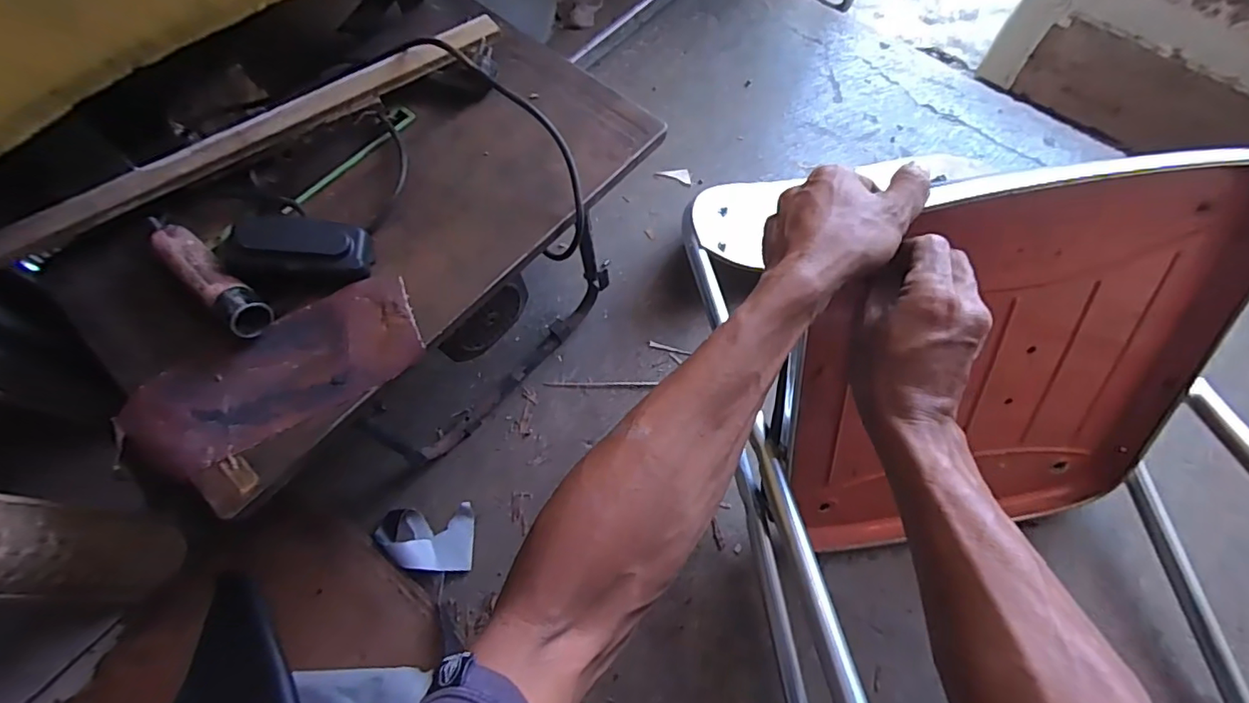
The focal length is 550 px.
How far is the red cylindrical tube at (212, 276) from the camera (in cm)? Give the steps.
Opposite edges: (151, 220), (262, 331)
Real span ≈ 13.2 cm
Apparent span = √((262 - 151)² + (331 - 220)²) = 157 px
Distance from the camera = focal length × real span / apparent span = 550 × 13.2 / 157 = 46.2 cm
